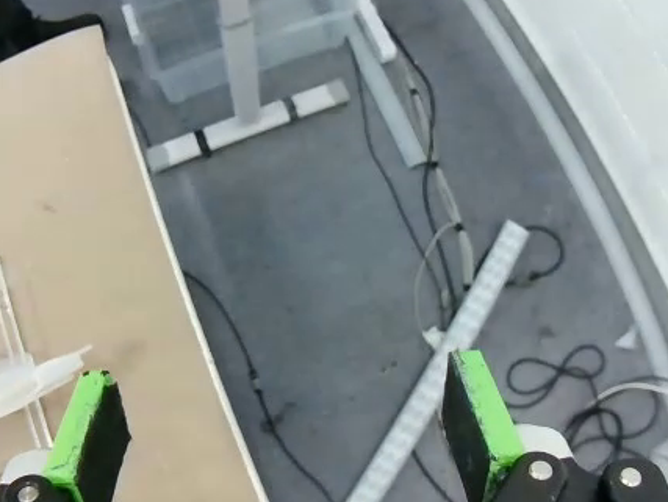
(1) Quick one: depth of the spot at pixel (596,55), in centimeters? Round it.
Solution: Its depth is about 122 centimeters.
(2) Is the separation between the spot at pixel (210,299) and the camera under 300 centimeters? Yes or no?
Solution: yes
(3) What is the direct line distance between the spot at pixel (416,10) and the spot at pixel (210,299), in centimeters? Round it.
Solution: About 98 centimeters apart.
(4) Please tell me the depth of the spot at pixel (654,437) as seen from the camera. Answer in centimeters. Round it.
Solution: Roughly 126 centimeters.
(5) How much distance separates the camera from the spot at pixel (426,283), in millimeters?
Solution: That's 1317 millimeters.
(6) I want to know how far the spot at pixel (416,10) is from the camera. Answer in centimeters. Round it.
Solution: I'd say 151 centimeters.
